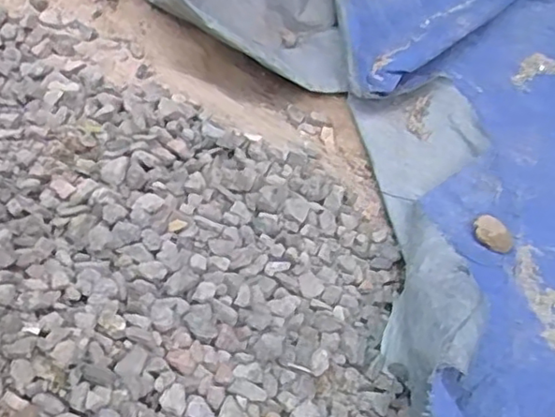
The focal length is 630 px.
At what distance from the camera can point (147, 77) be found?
104.5 centimetres

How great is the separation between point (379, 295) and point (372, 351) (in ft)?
0.310

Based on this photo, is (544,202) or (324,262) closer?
(324,262)

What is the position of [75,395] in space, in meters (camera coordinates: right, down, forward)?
(-0.206, 0.191, 0.641)

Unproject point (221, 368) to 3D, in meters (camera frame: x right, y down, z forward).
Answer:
(-0.065, 0.187, 0.734)

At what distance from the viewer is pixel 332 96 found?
1173mm

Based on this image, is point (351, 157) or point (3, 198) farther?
point (351, 157)

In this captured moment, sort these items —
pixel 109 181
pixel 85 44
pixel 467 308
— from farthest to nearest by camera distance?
pixel 85 44, pixel 109 181, pixel 467 308

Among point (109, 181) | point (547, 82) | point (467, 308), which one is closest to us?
point (467, 308)

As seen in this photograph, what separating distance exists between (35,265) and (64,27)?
1.703 ft

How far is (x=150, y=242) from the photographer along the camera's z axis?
810 mm

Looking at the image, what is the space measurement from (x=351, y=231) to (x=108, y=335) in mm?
413

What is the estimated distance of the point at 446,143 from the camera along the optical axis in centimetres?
110.5

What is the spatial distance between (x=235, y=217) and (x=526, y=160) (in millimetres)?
550

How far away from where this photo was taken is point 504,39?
1258 mm

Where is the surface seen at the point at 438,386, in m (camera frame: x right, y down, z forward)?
(0.170, 0.188, 0.666)

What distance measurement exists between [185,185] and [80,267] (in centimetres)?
20.2

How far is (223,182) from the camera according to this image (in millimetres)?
929

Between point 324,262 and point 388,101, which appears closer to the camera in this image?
point 324,262

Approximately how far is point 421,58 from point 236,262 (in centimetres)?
60.3

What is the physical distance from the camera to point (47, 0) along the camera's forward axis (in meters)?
1.089

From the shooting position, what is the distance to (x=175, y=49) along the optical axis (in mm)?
1129

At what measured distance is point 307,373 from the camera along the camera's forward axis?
0.762 meters
